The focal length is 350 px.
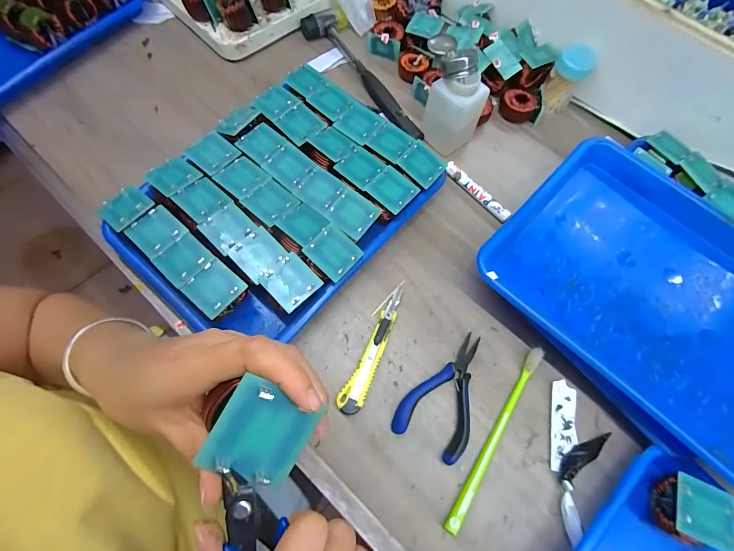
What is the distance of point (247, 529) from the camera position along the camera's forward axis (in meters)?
0.154

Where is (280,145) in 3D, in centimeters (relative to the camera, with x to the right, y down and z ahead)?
(-9.9, -14.7, 39.4)

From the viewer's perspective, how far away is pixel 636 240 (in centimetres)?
40.4

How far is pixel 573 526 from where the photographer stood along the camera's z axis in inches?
11.97

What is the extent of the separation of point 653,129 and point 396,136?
35.3 centimetres

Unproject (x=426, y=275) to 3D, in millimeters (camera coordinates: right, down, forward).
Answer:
(68, 0, 401)

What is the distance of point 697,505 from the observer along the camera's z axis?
286mm

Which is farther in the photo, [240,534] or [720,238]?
[720,238]

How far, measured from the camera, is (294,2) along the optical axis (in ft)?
1.726

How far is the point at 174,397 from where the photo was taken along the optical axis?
0.552 feet

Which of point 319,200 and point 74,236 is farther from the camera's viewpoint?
point 74,236

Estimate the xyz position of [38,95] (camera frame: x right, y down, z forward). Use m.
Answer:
(-0.450, -0.246, 0.474)

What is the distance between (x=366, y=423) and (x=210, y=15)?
58.0cm

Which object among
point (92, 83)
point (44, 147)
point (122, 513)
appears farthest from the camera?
point (92, 83)

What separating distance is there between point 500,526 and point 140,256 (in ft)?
1.405

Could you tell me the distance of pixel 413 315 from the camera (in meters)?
0.384

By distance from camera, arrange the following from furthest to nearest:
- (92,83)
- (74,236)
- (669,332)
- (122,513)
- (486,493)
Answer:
(74,236) → (92,83) → (669,332) → (486,493) → (122,513)

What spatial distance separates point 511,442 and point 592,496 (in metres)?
0.083

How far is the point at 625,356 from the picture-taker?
342mm

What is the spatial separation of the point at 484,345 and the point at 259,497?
0.911ft

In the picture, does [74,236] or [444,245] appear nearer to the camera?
[444,245]

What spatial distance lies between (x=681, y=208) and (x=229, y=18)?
62.1cm

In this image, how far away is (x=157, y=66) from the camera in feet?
1.682
